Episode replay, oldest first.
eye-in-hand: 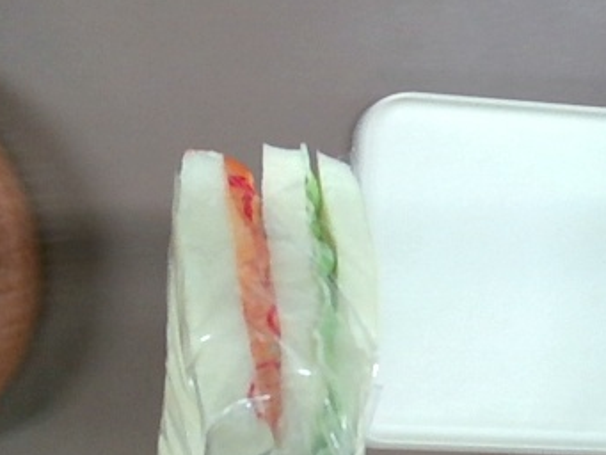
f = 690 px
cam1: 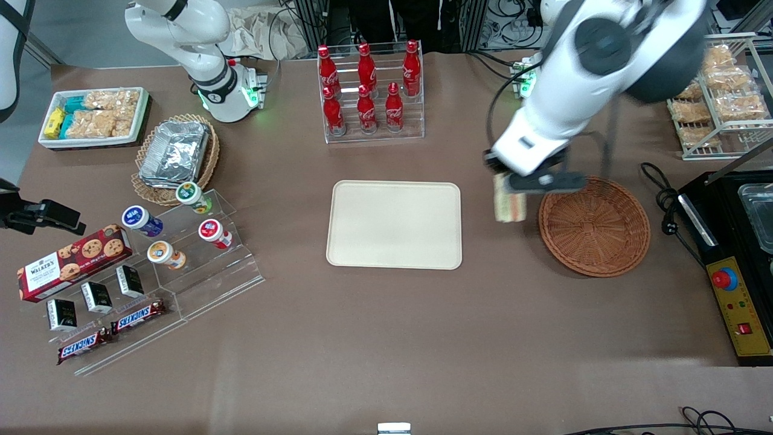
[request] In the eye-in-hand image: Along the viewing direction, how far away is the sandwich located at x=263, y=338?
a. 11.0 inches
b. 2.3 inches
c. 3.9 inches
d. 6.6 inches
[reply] d.
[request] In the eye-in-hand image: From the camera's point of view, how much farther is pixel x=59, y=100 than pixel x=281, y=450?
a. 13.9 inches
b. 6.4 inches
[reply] a.
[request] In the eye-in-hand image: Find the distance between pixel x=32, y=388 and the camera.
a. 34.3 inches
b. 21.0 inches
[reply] b.
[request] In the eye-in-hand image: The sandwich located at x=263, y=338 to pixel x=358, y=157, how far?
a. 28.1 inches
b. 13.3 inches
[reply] b.
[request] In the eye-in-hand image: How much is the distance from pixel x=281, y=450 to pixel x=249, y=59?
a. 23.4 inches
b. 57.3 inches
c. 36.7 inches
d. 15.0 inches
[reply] d.
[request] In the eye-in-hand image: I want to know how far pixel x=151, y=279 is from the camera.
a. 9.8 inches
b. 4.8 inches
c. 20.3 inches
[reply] c.
